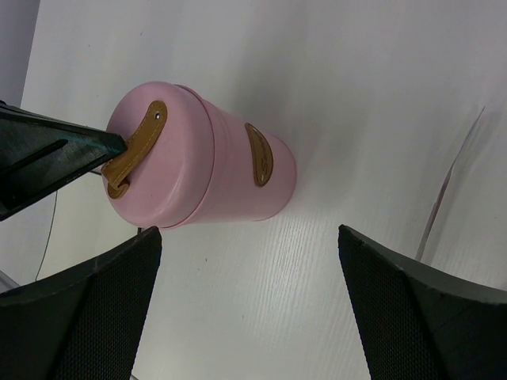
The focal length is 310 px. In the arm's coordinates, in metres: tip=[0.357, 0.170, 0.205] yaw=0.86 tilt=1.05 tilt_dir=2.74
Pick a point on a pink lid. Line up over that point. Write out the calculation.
Pink lid: pixel (169, 181)
Going straight down, the gripper lands at: (338, 227)
Offset right in the picture ≈ -0.068 m
Offset up in the picture ≈ 0.033 m
Picture right, in the arm's axes = (cos(yaw), sin(yaw)) = (cos(0.86), sin(0.86)) = (0.652, 0.758)
Picture up, in the arm's axes = (-sin(yaw), cos(yaw)) = (-0.758, 0.652)
Move = offset right × picture right + offset up × picture up = -0.068 × (0.652, 0.758) + 0.033 × (-0.758, 0.652) = (-0.069, -0.030) m
Goal = tip + move = (0.357, 0.170) + (-0.069, -0.030) = (0.288, 0.140) m
Length of the move = √((-0.069)² + (-0.030)²) = 0.075 m
Lined up to begin with (within 0.02 m)? 0.075 ≥ 0.02, so no
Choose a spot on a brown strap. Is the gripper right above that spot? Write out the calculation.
Brown strap: pixel (119, 168)
Going straight down, the gripper lands at: (338, 227)
Offset right in the picture ≈ -0.107 m
Offset up in the picture ≈ 0.044 m
Picture right, in the arm's axes = (cos(yaw), sin(yaw)) = (cos(0.86), sin(0.86)) = (0.652, 0.758)
Picture up, in the arm's axes = (-sin(yaw), cos(yaw)) = (-0.758, 0.652)
Move = offset right × picture right + offset up × picture up = -0.107 × (0.652, 0.758) + 0.044 × (-0.758, 0.652) = (-0.103, -0.052) m
Goal = tip + move = (0.357, 0.170) + (-0.103, -0.052) = (0.254, 0.118) m
Length of the move = √((-0.103)² + (-0.052)²) = 0.115 m
Lined up (within 0.02 m)? 0.115 ≥ 0.02, so no
